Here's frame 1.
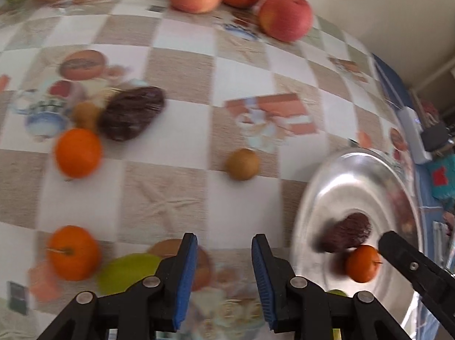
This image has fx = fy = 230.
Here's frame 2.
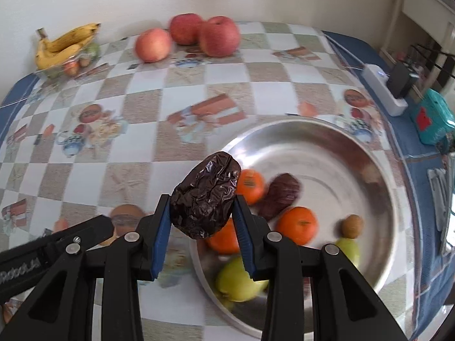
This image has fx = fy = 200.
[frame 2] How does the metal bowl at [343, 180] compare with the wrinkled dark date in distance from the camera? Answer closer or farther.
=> farther
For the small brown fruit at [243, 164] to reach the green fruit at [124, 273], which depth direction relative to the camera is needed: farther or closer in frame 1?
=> closer
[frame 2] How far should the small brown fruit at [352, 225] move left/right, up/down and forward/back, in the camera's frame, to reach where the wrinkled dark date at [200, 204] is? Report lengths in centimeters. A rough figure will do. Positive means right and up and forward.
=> -15, 5, -4
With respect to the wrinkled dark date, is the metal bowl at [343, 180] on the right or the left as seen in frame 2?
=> right
